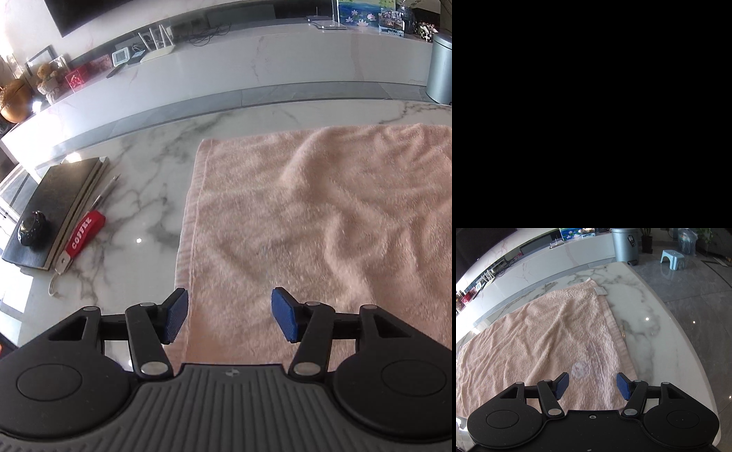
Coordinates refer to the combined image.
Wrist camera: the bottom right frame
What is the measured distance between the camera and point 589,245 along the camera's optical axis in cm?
100.3

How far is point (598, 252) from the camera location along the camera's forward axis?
107.6cm

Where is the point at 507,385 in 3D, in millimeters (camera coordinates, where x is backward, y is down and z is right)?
(-210, 83, -174)

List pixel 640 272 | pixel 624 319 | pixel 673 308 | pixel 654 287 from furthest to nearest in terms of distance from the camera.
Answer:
1. pixel 640 272
2. pixel 654 287
3. pixel 673 308
4. pixel 624 319

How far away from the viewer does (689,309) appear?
66.8 centimetres

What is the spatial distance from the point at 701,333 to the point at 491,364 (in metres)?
0.97

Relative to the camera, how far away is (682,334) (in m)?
0.19

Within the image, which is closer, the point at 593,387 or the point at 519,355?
the point at 593,387

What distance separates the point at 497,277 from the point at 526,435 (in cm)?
164.9

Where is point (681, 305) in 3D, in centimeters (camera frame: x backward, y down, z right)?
(-69.4, -25.9, 58.7)

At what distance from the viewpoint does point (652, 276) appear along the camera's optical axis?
884 mm

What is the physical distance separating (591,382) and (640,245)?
1.58 meters

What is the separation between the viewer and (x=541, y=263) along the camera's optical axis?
104.4 centimetres

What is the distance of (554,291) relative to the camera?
0.33 metres

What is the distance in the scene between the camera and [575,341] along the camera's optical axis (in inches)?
8.93

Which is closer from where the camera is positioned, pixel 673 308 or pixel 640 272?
pixel 673 308

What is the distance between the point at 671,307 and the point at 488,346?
0.94 meters
